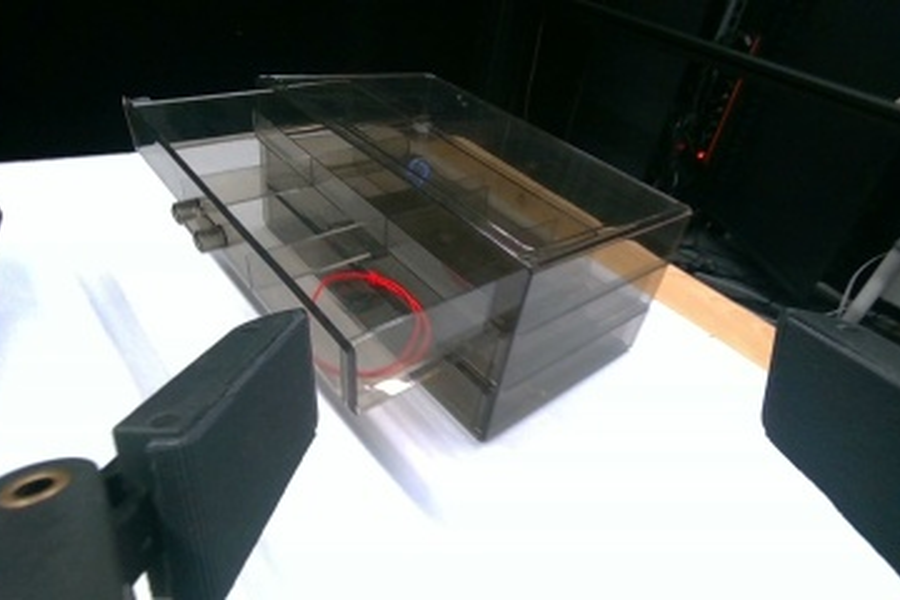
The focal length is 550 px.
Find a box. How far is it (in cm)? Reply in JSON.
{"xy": [391, 208], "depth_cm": 26.5}
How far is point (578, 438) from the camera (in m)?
0.285
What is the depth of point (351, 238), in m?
0.296
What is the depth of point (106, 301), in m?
0.299
